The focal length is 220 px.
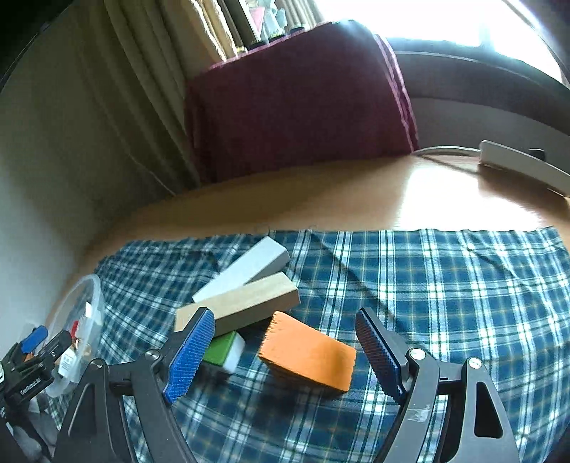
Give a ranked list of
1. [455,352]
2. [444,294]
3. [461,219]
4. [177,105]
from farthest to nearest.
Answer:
[177,105] → [461,219] → [444,294] → [455,352]

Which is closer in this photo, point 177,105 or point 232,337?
point 232,337

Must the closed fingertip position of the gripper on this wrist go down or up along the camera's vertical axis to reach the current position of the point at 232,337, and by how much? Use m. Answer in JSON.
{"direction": "down", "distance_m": 0.023}

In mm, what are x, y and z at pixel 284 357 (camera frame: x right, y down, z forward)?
(0, 54, 101)

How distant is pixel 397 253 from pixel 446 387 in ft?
0.386

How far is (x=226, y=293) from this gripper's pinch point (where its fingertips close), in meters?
0.047

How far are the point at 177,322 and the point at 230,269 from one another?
67 mm

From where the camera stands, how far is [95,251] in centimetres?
47.7

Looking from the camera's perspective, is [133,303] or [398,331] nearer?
[398,331]

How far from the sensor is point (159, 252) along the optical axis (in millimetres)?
285

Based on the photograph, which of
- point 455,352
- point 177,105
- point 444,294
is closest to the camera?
point 455,352

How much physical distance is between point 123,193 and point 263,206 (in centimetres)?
66.6

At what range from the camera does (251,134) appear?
373 millimetres

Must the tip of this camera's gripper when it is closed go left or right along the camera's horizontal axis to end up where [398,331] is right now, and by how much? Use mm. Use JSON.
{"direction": "right", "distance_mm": 70}

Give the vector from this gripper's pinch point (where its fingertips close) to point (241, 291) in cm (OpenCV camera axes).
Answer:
(-3.0, -0.7, 1.9)

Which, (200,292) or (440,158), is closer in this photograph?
(200,292)

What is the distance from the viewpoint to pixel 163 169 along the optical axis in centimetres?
62.0

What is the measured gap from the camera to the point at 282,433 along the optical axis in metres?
0.093

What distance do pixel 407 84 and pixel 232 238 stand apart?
19.37 inches

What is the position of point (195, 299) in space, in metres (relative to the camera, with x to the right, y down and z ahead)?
(-0.076, 0.043, 0.175)

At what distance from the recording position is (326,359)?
107mm

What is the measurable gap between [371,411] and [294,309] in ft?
0.294

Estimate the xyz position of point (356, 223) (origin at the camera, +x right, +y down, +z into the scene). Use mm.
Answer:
(68, -23, 198)

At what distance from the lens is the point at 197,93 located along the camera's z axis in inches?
14.62

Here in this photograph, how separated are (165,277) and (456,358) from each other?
0.289m

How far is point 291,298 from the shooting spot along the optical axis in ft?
0.487

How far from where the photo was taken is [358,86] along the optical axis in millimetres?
237
